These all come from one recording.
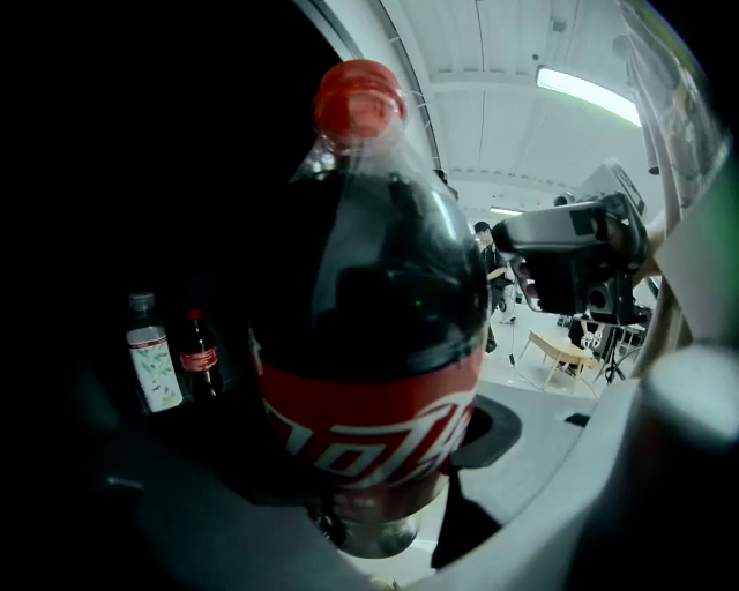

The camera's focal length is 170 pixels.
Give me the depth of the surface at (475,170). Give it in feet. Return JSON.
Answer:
{"answer_ft": 7.6}
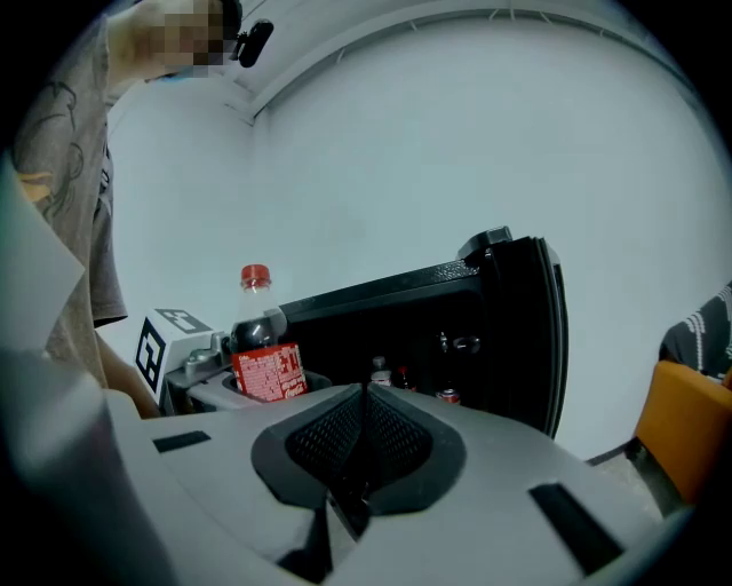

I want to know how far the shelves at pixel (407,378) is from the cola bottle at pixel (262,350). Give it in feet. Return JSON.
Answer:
{"answer_ft": 1.4}
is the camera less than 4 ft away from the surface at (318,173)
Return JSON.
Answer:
{"answer": true}
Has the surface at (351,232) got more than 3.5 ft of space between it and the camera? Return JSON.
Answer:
{"answer": false}
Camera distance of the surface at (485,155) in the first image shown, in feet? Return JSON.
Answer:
{"answer_ft": 6.2}
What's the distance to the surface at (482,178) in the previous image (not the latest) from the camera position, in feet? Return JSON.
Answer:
{"answer_ft": 7.9}
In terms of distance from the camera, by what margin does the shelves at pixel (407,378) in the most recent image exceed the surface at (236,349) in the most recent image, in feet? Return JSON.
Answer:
{"answer_ft": 1.1}
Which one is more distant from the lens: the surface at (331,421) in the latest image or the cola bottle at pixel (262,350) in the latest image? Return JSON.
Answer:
{"answer": "cola bottle at pixel (262,350) in the latest image"}
